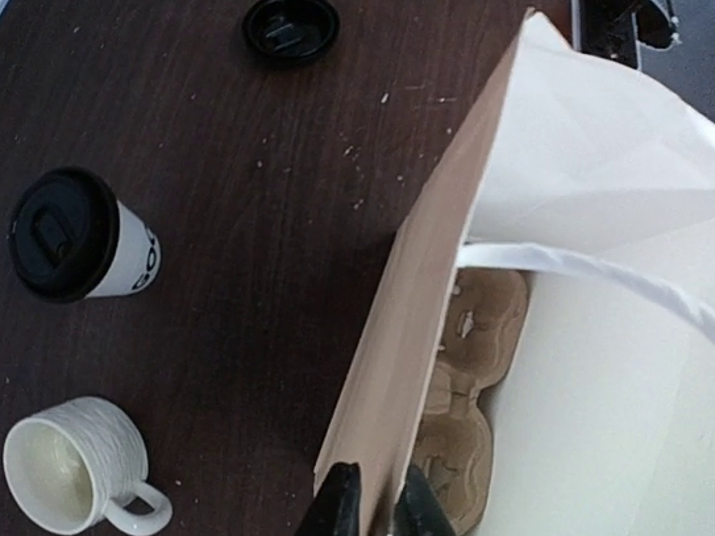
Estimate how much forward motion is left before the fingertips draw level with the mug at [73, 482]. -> 10.9 cm from the fingertips.
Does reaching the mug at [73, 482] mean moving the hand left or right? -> My answer: left.
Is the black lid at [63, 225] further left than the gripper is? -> Yep
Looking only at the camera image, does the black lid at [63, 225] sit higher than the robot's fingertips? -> Yep.
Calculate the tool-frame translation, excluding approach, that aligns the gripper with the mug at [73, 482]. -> You'd move 25.3 cm left and 20.4 cm down.
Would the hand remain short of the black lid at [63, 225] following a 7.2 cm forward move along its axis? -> Yep
